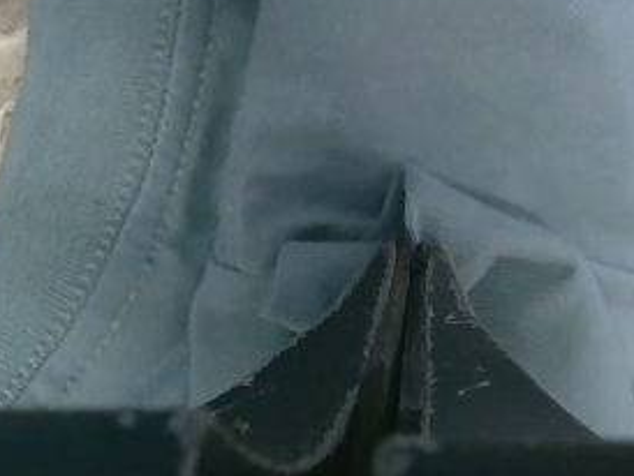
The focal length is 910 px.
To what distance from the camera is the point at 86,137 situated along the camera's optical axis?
15.2 cm

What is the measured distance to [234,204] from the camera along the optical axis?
162 mm

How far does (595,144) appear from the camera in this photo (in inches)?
7.06

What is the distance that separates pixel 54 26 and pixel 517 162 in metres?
0.09

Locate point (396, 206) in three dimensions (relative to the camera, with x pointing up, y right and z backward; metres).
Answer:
(0.006, 0.015, -0.170)

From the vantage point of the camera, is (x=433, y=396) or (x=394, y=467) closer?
(x=394, y=467)

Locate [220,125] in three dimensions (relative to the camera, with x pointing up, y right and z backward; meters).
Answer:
(0.019, -0.016, -0.157)

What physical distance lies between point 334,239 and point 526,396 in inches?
3.54

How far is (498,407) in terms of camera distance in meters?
0.08

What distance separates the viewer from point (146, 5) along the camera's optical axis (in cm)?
14.5

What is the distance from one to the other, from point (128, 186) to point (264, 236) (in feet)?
0.08

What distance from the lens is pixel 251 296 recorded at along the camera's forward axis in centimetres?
17.0

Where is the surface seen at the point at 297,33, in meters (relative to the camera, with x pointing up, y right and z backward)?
(0.034, -0.003, -0.152)

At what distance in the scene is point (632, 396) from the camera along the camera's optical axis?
219mm

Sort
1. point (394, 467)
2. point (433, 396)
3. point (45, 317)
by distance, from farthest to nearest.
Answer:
point (45, 317) → point (433, 396) → point (394, 467)

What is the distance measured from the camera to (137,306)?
166 mm

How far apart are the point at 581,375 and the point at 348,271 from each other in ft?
0.24

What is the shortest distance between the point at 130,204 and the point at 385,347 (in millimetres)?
70

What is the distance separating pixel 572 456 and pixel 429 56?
13.4cm

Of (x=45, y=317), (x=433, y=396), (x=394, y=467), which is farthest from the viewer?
(x=45, y=317)

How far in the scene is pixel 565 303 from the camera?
20.0 centimetres

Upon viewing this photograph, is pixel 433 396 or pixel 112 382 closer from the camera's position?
pixel 433 396
